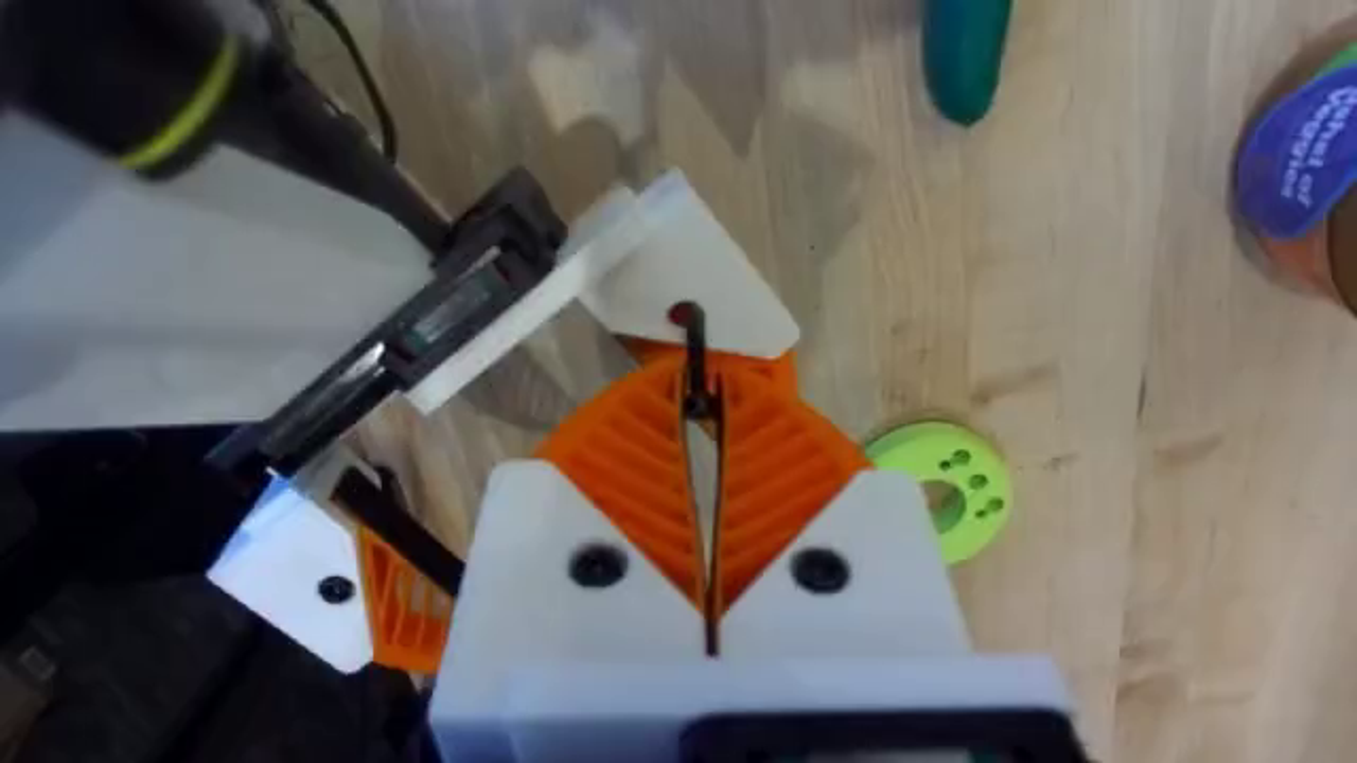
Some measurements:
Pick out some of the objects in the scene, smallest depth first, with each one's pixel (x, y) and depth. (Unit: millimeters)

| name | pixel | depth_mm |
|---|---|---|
| black clamp | [499, 251] | 179 |
| teal plastic object | [963, 41] | 308 |
| lime green disc | [967, 486] | 411 |

